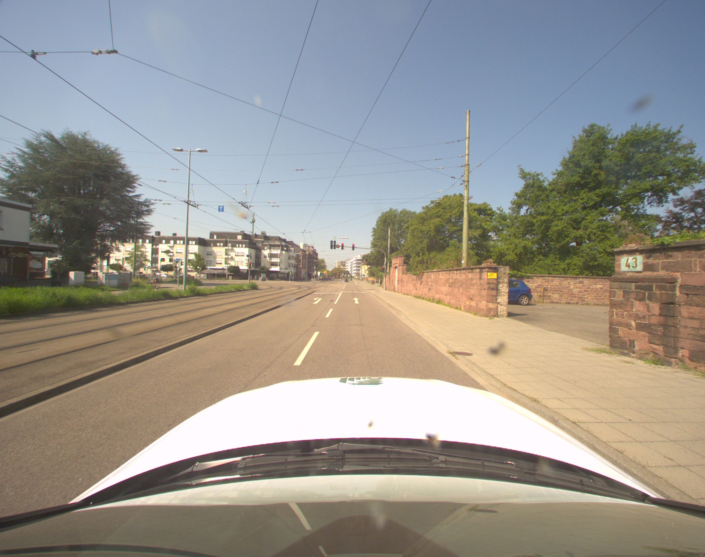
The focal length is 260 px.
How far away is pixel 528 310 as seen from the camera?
12686 mm

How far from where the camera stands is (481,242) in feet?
107

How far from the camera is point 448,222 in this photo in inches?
1229

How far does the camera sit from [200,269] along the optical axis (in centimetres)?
7138

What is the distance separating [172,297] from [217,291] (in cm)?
555

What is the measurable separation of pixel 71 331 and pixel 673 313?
12.9 metres

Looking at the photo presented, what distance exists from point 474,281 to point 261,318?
8736 mm

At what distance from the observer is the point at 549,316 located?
35.2ft

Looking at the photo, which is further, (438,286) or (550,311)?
(438,286)

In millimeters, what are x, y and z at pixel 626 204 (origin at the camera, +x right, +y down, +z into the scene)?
(22600, -6003, 22177)

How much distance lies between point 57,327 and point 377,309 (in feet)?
35.9

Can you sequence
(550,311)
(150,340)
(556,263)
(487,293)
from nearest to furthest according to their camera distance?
(150,340) → (487,293) → (550,311) → (556,263)

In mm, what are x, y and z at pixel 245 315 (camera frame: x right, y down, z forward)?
(-4466, 1502, 10523)

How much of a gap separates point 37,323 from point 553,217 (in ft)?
110

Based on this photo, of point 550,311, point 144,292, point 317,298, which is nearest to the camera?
point 550,311

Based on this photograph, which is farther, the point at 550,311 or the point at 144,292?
the point at 144,292

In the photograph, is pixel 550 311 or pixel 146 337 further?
pixel 550 311

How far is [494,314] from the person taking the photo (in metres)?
9.84

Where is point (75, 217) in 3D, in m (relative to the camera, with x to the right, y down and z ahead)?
(-32.76, -6.79, 30.65)

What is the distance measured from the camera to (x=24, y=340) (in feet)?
19.0

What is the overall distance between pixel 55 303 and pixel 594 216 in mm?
35077

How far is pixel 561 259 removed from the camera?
25551 millimetres

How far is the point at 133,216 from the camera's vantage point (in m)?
41.6
